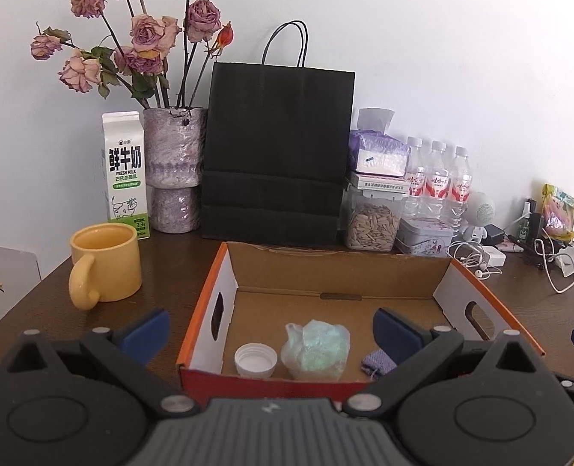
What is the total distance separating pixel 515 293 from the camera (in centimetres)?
47.6

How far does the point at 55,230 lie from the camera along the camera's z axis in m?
0.694

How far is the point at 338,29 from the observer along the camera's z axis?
55.8cm

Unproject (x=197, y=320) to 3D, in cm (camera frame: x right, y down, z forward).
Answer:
(-7.2, 7.1, 24.4)

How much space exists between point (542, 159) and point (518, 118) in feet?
0.489

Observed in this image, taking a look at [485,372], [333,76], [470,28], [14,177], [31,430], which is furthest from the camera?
[14,177]

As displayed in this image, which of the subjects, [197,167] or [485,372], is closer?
[485,372]

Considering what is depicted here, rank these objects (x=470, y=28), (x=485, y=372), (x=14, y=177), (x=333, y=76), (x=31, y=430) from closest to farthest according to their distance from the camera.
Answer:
1. (x=31, y=430)
2. (x=485, y=372)
3. (x=333, y=76)
4. (x=470, y=28)
5. (x=14, y=177)

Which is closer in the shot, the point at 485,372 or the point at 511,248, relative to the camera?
the point at 485,372

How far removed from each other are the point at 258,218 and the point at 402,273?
0.277 meters

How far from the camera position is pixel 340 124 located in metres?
0.520

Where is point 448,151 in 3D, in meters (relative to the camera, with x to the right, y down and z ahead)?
(0.360, -0.180, 0.631)

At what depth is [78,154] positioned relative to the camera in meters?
0.629

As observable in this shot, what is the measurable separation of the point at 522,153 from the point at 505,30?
12.75 inches

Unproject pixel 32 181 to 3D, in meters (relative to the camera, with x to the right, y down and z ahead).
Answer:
(-0.673, -0.139, 0.644)

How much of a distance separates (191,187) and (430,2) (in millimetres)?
670

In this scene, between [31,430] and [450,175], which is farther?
[450,175]

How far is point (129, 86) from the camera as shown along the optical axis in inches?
18.62

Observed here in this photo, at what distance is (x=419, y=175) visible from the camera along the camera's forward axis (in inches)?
24.75

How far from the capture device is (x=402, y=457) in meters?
0.043

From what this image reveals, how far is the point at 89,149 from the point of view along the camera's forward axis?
0.627 metres

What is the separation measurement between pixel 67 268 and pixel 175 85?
393 millimetres

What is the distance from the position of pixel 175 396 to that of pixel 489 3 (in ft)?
3.024
